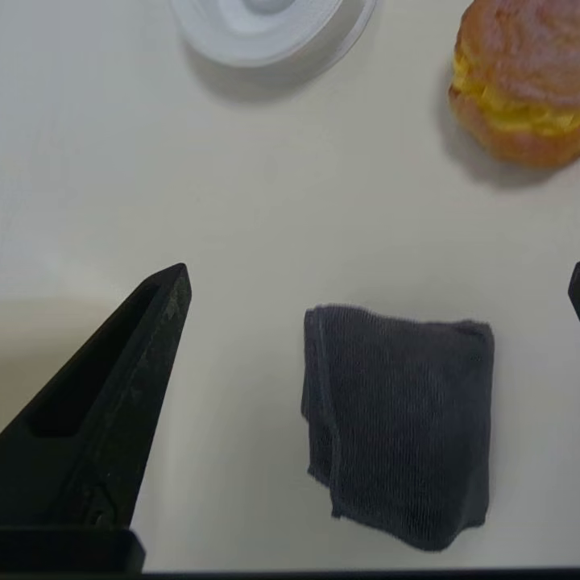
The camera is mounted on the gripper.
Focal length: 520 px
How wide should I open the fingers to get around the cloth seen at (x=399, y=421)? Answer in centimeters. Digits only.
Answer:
8.7
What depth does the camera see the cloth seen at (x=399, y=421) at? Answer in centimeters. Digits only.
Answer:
22.7
